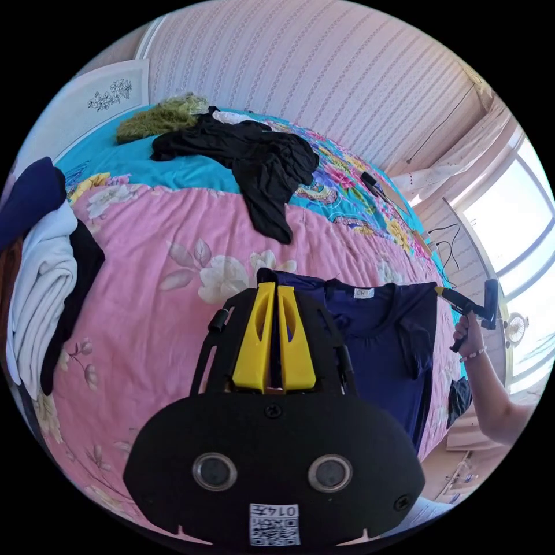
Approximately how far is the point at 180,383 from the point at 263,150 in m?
0.665

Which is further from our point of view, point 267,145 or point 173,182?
point 267,145

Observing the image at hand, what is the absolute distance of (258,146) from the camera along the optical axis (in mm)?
459

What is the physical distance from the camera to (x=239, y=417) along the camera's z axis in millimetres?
43

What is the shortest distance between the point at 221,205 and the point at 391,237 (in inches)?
24.75

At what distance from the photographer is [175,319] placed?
0.201 metres

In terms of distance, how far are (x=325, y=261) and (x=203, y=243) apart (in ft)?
0.818

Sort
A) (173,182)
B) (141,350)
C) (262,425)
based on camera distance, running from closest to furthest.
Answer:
(262,425)
(141,350)
(173,182)

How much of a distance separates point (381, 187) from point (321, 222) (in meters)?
0.947

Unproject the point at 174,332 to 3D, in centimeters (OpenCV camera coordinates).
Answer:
(-14.7, 6.8, 19.4)

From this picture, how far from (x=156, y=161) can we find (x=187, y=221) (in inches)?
12.04

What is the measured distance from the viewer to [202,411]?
0.141ft

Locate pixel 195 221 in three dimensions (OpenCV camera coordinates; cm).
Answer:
(-16.4, -11.9, 27.8)

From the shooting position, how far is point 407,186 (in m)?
1.206

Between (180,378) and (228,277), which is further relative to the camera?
(228,277)

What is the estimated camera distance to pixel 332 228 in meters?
0.427

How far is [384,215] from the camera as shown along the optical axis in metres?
0.665

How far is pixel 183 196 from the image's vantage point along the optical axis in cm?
29.8

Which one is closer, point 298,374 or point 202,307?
point 298,374

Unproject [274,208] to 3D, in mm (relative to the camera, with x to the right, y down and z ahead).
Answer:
(-12, -174, 357)

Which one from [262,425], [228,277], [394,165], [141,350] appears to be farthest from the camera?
[394,165]

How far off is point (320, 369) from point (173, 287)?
0.237m

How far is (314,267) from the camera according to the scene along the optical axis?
0.326 meters
